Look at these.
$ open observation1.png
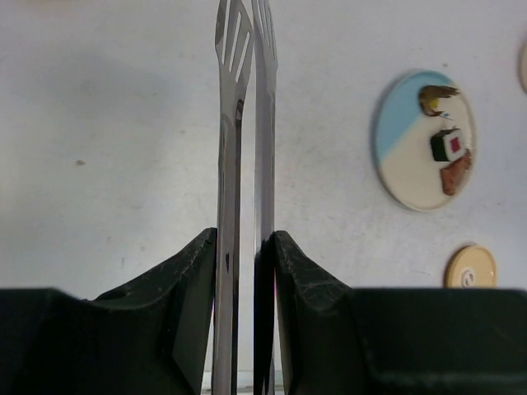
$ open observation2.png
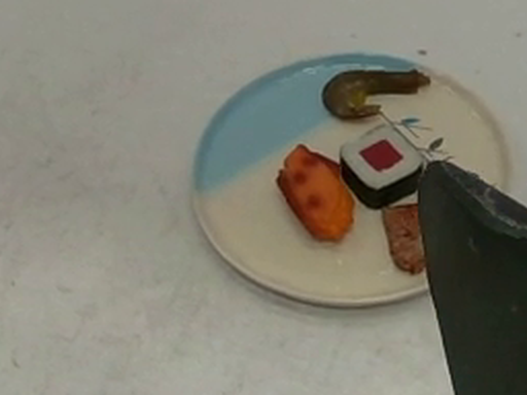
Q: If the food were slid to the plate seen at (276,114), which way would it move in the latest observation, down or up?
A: Up
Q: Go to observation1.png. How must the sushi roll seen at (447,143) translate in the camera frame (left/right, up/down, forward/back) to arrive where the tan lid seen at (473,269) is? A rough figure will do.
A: Right: 9 cm, down: 20 cm, forward: 8 cm
